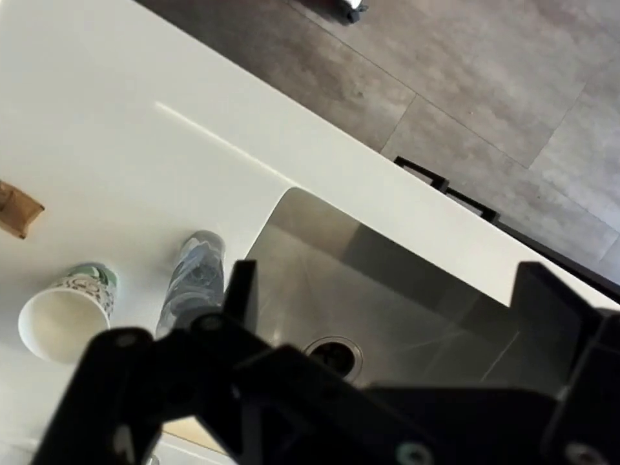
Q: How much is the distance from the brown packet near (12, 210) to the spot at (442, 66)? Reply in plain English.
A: Somewhere around 1264 millimeters.
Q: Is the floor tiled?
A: Yes, the floor is covered in greyish tiles.
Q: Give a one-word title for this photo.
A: Countertop
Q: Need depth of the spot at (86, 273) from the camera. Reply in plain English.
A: Maybe 522 millimeters.
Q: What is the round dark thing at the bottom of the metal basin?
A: It is a drain.
